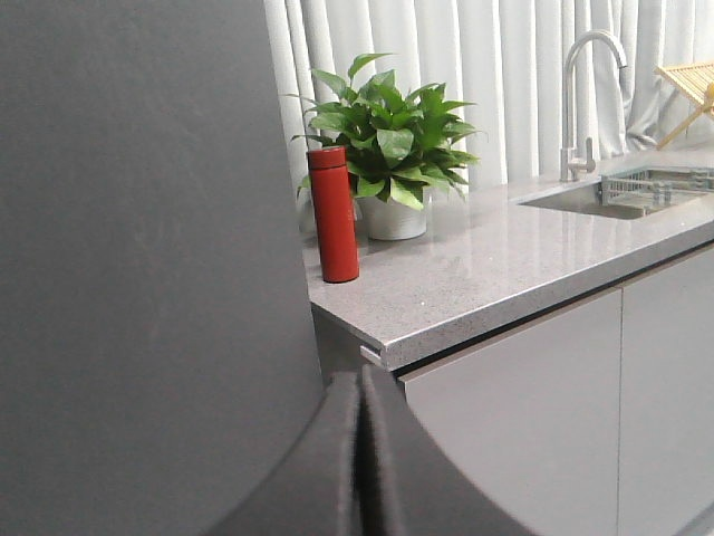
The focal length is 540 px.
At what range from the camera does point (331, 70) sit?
1292mm

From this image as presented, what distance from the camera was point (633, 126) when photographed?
2005 millimetres

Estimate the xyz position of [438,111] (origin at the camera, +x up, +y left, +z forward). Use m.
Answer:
(0.300, -0.160, 1.129)

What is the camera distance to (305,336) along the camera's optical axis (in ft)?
2.133

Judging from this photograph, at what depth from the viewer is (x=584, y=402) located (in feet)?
3.263

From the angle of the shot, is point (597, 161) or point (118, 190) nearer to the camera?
point (118, 190)

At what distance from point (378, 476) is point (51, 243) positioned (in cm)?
49.3

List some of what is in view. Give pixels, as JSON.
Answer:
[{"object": "grey stone counter", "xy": [503, 268]}]

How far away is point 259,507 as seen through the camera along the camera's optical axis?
0.069 meters

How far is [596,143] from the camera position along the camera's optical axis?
1.903m

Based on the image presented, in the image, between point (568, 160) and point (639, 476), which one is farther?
point (568, 160)

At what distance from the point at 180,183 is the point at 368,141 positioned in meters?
0.625

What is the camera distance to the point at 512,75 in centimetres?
162.5

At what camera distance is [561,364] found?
3.087 feet

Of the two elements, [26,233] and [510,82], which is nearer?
[26,233]

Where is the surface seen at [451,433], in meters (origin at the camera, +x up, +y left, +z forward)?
(-0.271, -0.138, 0.839)

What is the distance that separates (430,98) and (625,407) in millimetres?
721

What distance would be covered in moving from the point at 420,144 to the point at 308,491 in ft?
3.716
